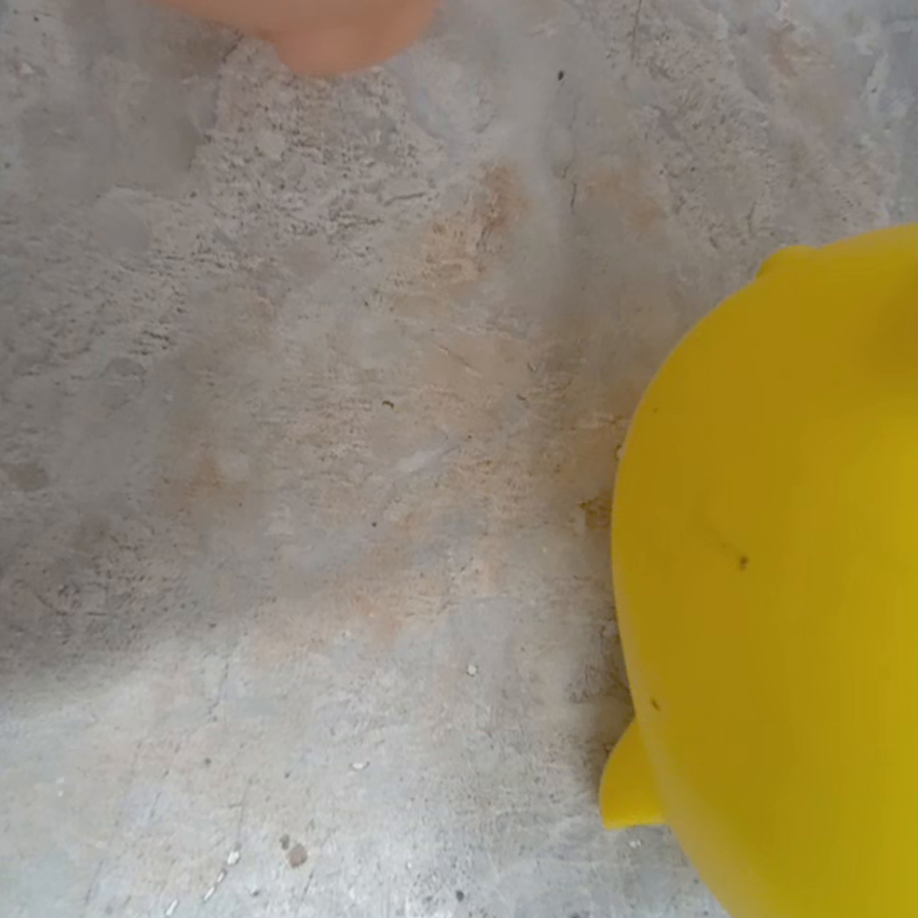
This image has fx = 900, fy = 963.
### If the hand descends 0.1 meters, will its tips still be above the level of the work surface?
No.

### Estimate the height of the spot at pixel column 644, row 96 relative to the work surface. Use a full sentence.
Relative to the work surface, the height of the spot at pixel column 644, row 96 is 0.000 meters.

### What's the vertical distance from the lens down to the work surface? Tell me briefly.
The camera is 0.160 meters above the work surface.

